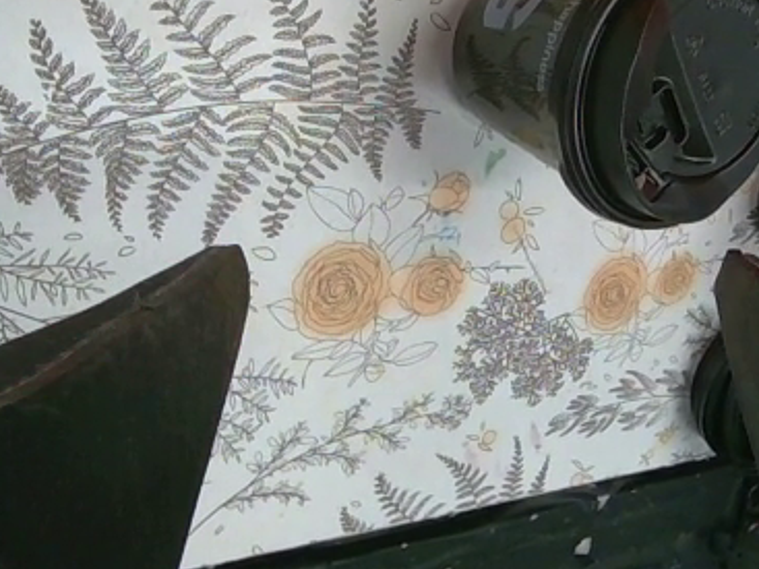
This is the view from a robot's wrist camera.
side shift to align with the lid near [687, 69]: right 5.9 cm
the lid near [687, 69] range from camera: 23.9 cm
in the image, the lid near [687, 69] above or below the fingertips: above
